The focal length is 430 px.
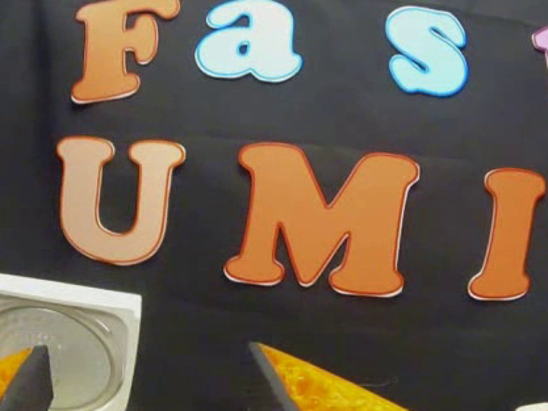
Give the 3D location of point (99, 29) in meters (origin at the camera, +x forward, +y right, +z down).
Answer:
(0.910, -0.418, -0.512)

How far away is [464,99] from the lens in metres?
0.787

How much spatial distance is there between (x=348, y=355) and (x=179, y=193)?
0.517 metres

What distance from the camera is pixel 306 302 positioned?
2.663ft

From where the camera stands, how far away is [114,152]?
0.886 metres

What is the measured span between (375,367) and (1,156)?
1.070m

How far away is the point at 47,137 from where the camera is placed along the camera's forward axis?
91.8 cm

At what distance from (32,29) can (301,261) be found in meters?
0.994

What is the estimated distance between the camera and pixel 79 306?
420 millimetres

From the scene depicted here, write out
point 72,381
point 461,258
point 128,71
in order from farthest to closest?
point 128,71, point 461,258, point 72,381

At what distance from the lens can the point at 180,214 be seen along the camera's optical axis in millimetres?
857

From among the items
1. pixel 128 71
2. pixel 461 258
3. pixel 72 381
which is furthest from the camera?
pixel 128 71

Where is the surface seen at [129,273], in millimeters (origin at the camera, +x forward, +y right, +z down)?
(876, -312, 176)

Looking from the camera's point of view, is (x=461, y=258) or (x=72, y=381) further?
(x=461, y=258)

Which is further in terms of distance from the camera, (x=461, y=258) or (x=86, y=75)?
(x=86, y=75)

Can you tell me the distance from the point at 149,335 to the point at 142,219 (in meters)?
0.294

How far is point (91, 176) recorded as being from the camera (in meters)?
0.898

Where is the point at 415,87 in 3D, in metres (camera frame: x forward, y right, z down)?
(0.800, 0.304, -0.260)

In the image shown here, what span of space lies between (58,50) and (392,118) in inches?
33.11

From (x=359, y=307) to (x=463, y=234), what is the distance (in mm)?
258

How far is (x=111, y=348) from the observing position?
1.441 ft

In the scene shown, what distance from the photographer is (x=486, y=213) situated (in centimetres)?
77.0
